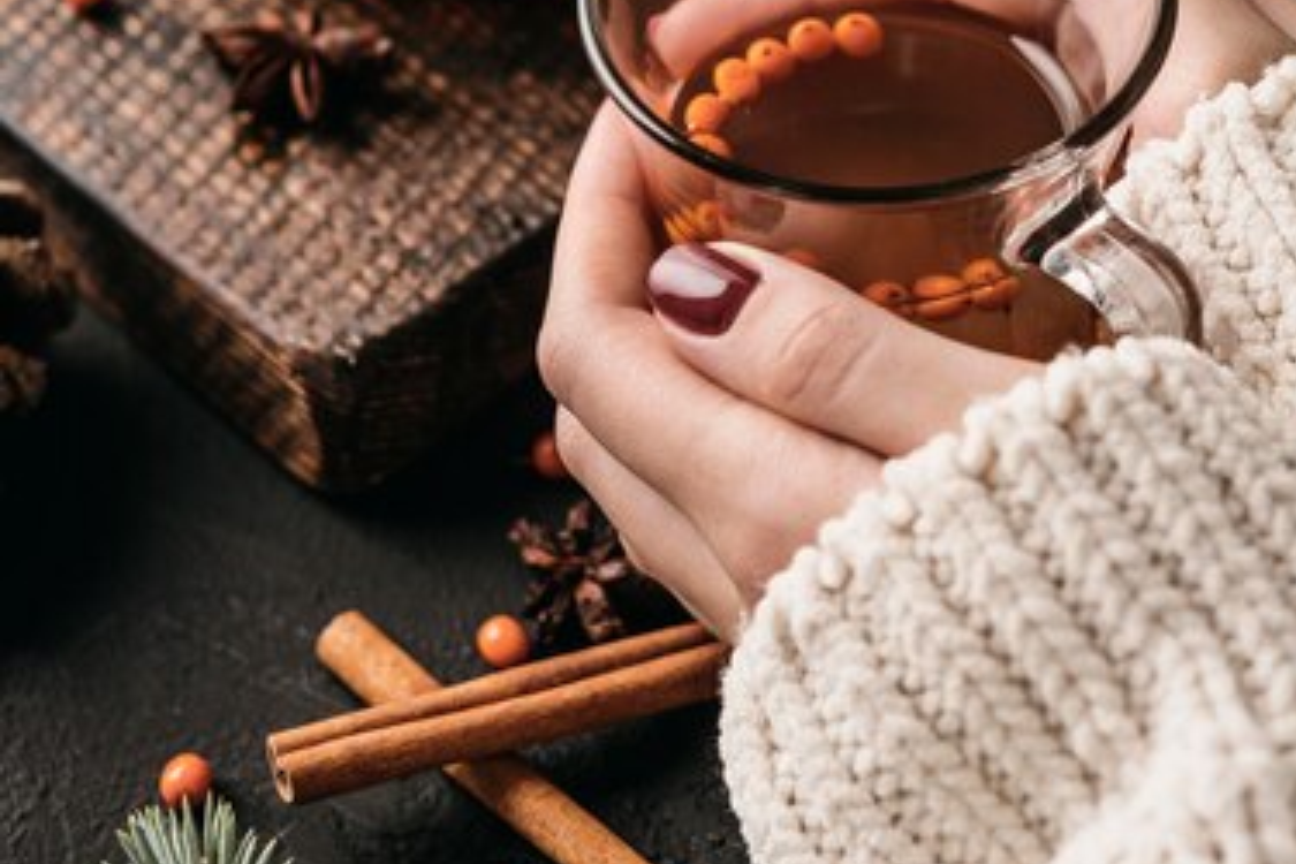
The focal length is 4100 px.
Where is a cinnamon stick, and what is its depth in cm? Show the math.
Location: (499, 727)
Endpoints: (274, 782), (720, 668)
Apparent span = √((720 - 274)² + (782 - 668)²) = 460 px
True span ≈ 7.7 cm
Distance = focal length × true span / apparent span = 4100 × 7.7 / 460 = 68.6 cm
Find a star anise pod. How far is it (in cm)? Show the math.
Location: (295, 63)
Endpoints: (226, 70), (388, 57)
Apparent span = √((388 - 226)² + (70 - 57)²) = 163 px
True span ≈ 3.0 cm
Distance = focal length × true span / apparent span = 4100 × 3.0 / 163 = 75.5 cm
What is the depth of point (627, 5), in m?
0.648
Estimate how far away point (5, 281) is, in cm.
73.2
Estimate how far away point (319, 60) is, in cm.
76.1
